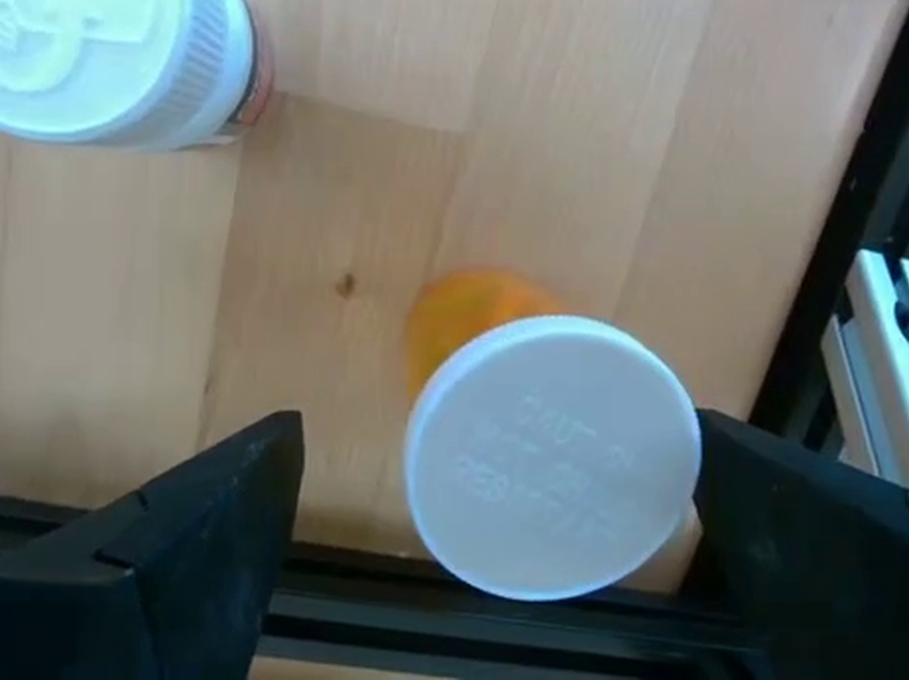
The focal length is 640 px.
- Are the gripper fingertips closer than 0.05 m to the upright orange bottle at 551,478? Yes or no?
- yes
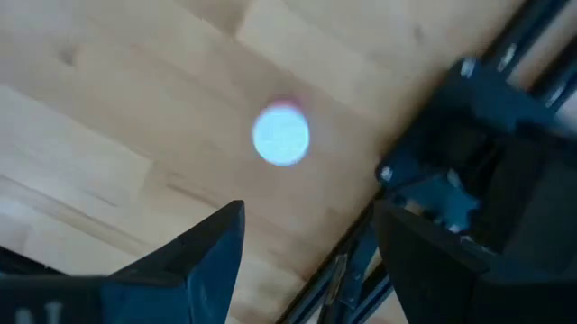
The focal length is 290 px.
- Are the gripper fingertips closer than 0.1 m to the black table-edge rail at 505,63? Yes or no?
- no
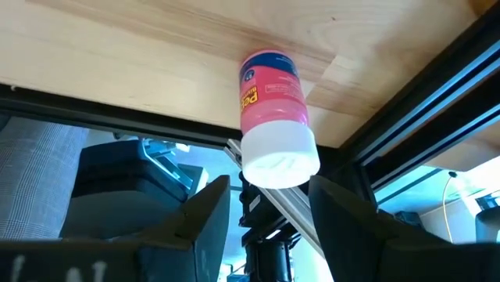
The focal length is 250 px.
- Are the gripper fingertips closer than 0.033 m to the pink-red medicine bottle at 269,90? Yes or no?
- no
